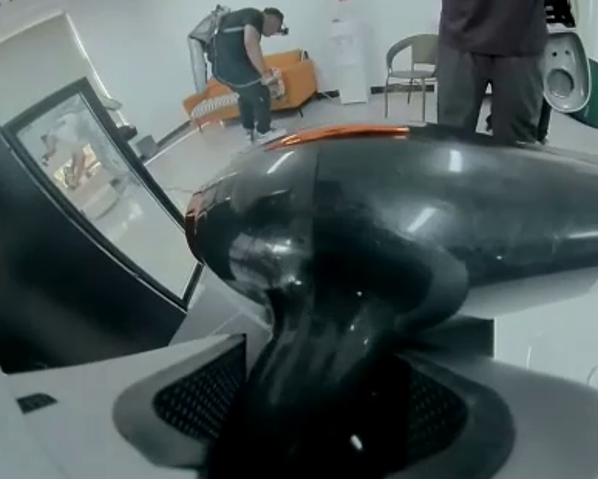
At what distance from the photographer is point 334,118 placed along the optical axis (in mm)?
2173

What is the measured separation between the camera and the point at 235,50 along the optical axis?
149.8 cm

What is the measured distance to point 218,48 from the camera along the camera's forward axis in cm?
150.9

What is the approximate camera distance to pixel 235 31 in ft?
4.553

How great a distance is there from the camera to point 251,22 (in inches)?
52.67

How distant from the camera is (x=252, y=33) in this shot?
4.547ft

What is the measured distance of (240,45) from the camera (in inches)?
57.77

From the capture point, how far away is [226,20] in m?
1.358

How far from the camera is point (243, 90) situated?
5.846ft

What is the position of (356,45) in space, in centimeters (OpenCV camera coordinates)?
(55.7, -191.6, 182.6)

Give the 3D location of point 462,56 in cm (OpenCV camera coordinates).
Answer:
(54.1, -59.8, 53.3)

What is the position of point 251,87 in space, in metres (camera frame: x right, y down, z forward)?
(-0.425, -1.305, 1.751)
